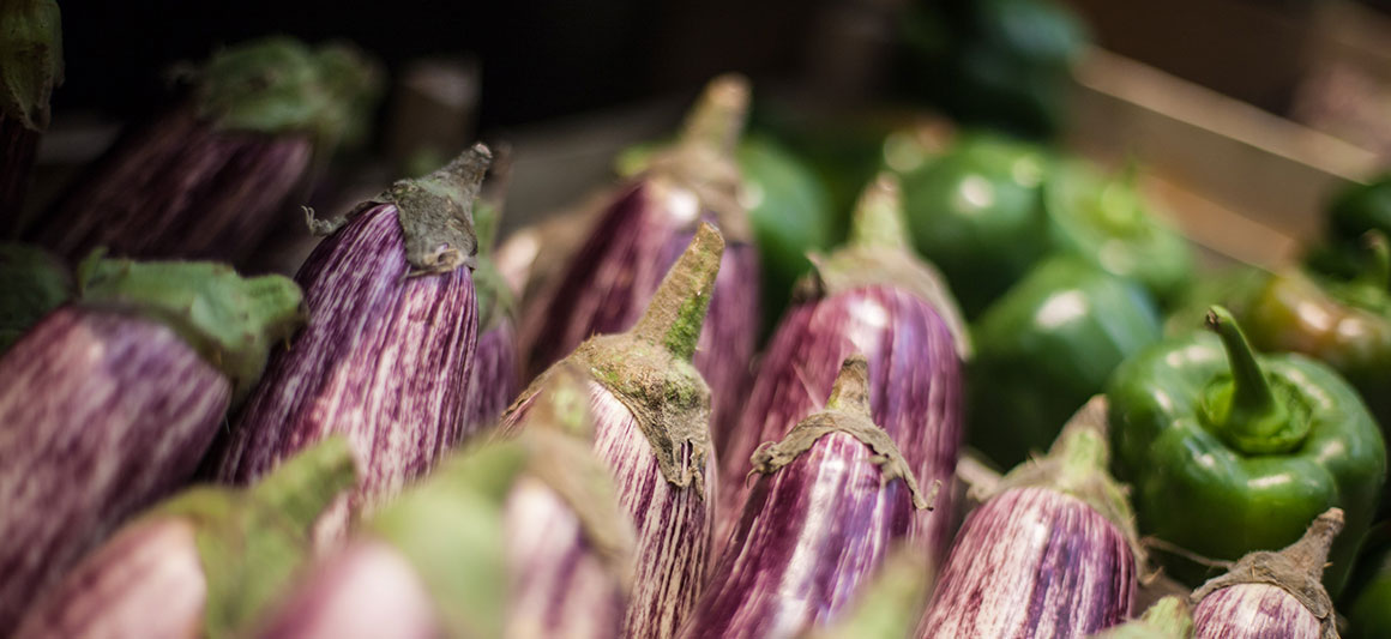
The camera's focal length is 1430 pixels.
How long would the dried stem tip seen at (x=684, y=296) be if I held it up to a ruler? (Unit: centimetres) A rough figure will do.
Approx. 4 cm.
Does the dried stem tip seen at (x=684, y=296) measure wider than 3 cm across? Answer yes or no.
No.
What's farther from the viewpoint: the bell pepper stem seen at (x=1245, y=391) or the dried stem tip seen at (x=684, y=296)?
The bell pepper stem.
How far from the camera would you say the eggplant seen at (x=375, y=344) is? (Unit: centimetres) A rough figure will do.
Approx. 37 cm.
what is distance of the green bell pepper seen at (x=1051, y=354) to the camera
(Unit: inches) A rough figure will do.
Approx. 22 in.
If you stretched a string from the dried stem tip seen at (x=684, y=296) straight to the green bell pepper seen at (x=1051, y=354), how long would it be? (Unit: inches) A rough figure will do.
Approx. 9 in.
